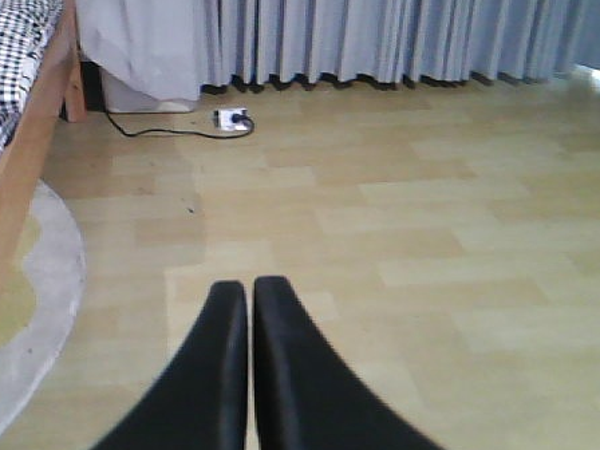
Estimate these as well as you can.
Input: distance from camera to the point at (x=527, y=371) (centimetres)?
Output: Around 141.8 centimetres.
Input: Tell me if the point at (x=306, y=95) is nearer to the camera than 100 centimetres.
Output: No.
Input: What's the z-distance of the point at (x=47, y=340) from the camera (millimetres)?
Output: Around 1368 millimetres.
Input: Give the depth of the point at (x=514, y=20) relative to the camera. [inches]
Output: Around 101.4 inches.
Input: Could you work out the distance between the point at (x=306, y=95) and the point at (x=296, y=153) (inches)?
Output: Around 19.0 inches.
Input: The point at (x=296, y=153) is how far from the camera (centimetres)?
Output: Around 213.1 centimetres.
